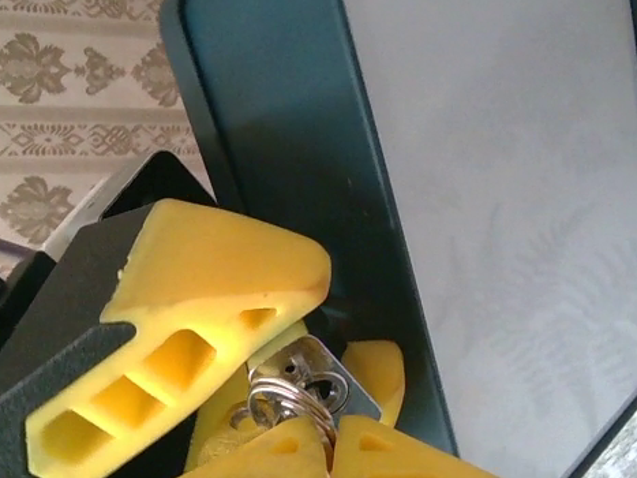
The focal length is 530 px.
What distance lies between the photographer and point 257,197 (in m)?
0.15

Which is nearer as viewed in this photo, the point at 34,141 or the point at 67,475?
the point at 67,475

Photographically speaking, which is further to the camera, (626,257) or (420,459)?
(626,257)

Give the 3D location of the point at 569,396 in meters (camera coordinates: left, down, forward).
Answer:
(-0.075, 0.047, 0.157)

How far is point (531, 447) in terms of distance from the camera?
5.79 inches

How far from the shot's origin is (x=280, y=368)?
0.10 meters

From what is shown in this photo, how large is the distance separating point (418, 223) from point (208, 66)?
2.81 inches

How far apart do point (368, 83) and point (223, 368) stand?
0.06 meters

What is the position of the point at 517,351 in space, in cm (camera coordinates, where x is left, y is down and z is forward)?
(-5.2, 2.9, 13.8)

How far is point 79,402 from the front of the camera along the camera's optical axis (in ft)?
0.29

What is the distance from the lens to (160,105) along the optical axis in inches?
22.65

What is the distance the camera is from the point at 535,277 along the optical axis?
14.1 cm

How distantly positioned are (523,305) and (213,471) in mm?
96

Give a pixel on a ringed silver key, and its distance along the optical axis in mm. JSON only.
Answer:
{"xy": [315, 381], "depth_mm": 97}

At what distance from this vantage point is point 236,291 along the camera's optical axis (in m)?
0.09

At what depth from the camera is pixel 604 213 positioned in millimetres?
162

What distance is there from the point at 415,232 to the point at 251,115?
2.09 inches

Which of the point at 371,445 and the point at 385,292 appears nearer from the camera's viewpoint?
the point at 371,445
